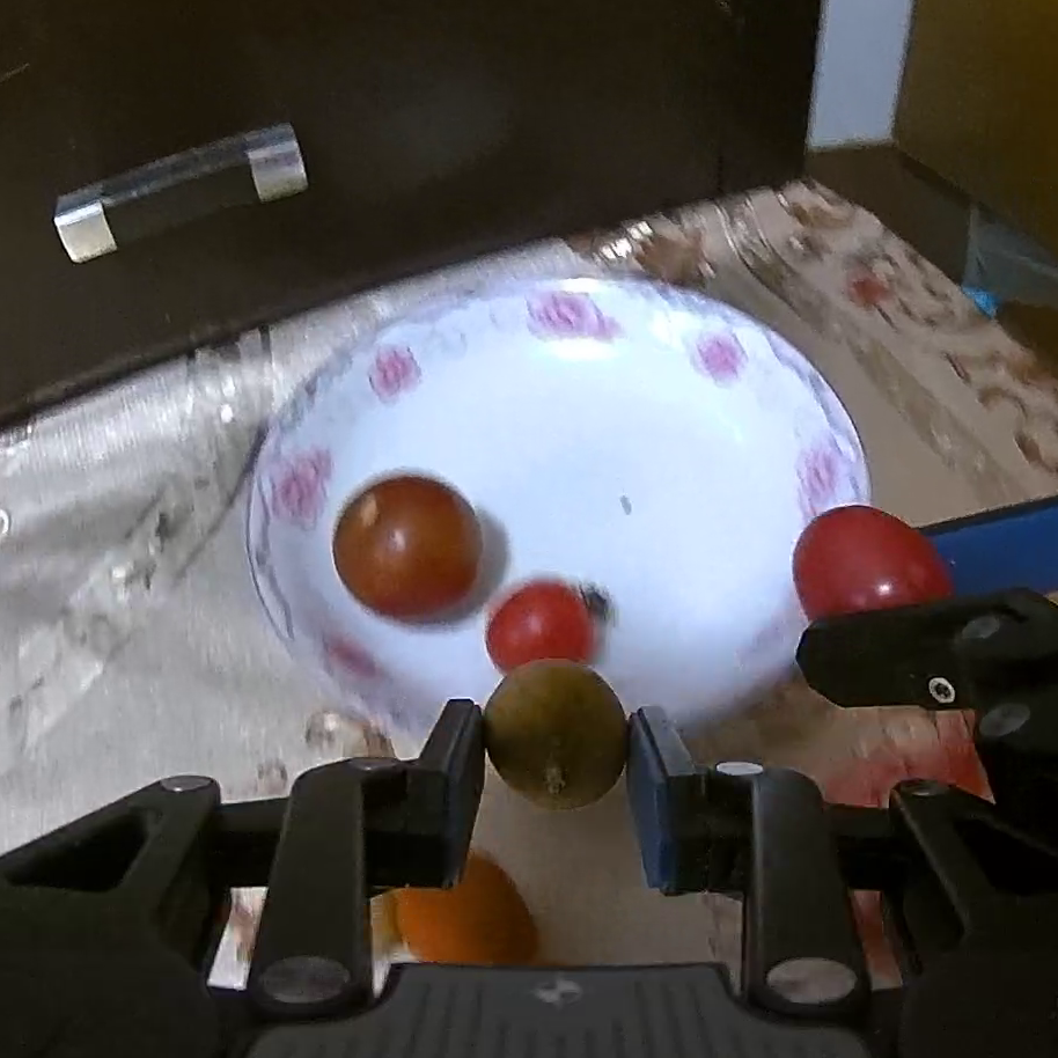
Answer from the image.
Question: How wide must the gripper open to fit around the dark tomato located at [410, 542]? Use cm. Return JSON.
Answer: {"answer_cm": 3.9}

Question: Can you estimate how far the small red tomato located at [860, 558] is from the dark tomato located at [410, 542]? Use cm. Return JSON.
Answer: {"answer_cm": 11.3}

Question: Which is nearer in depth, the white flowered plate or the small red tomato located at [860, 558]? Return JSON.
Answer: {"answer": "small red tomato"}

Question: dist the metal handle located at [153, 198] to the brown-green round fruit located at [551, 720]? Use cm. Return JSON.
Answer: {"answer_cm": 22.4}

